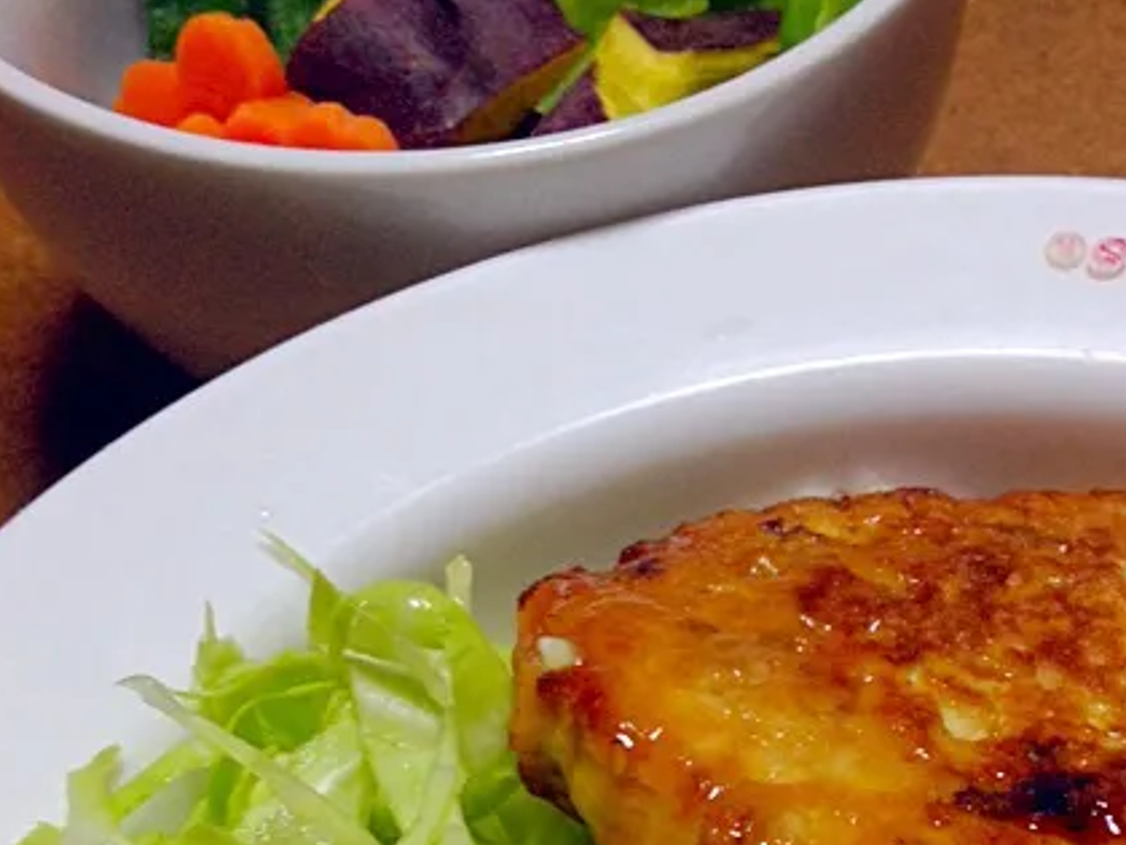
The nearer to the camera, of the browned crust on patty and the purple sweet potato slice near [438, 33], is the browned crust on patty.
